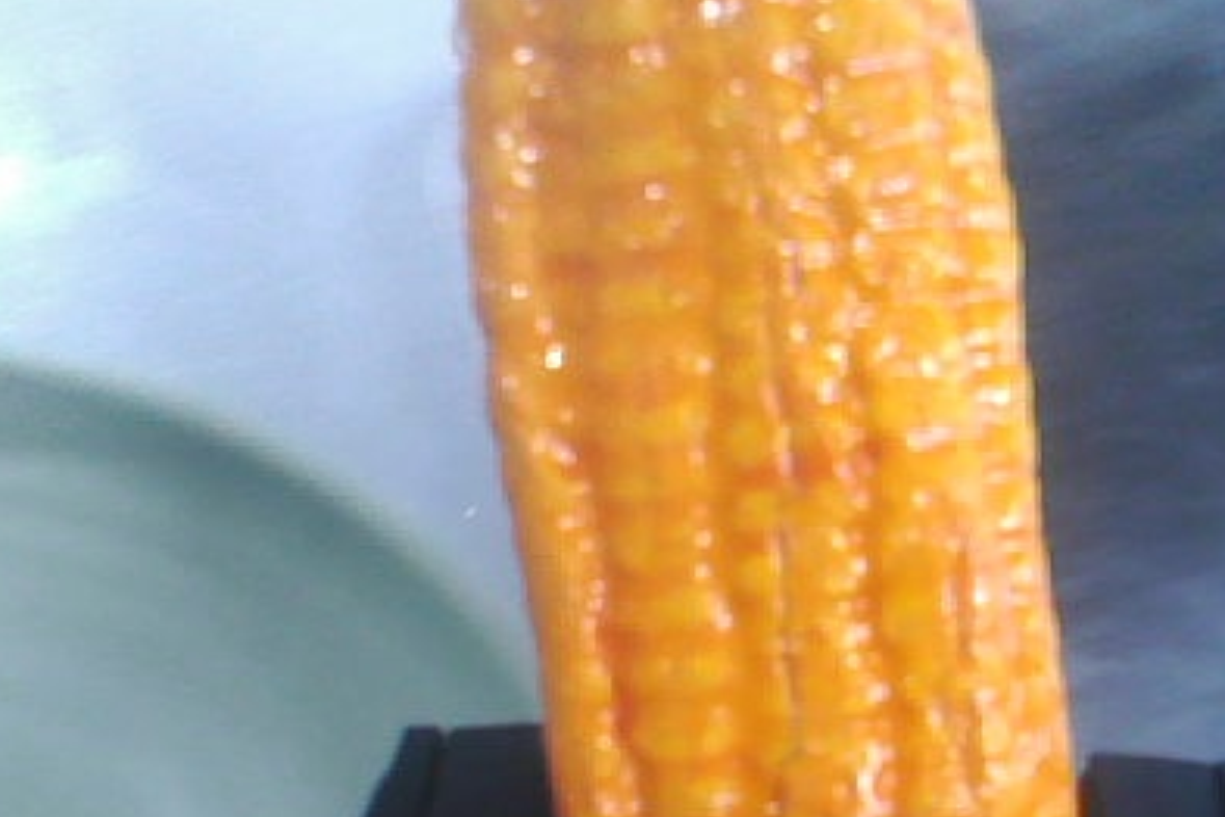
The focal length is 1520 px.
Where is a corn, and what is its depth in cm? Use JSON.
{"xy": [746, 251], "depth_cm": 9.3}
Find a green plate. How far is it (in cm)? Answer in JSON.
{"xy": [135, 656], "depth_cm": 20.1}
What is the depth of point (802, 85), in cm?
9.5
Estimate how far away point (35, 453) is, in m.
0.199
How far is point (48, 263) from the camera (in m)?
0.219
